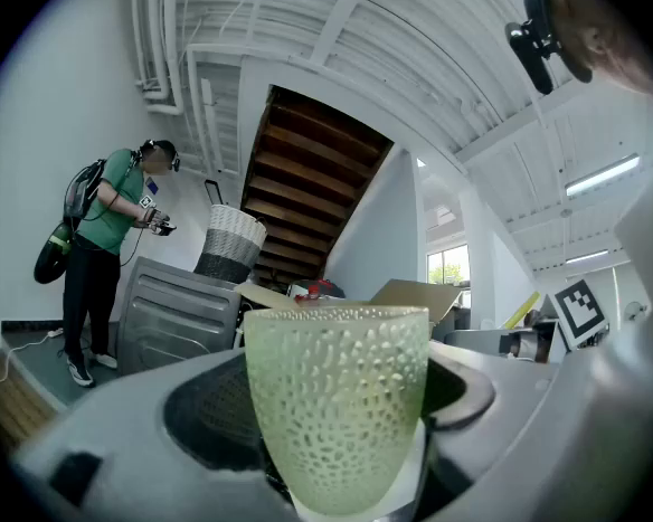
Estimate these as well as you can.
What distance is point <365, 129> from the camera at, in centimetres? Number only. 141.6
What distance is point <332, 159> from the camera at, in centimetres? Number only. 155.6
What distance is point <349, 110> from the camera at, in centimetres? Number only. 113.6
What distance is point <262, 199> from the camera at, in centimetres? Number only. 185.2
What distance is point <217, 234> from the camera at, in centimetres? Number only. 82.1
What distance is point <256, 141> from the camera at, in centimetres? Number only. 133.8
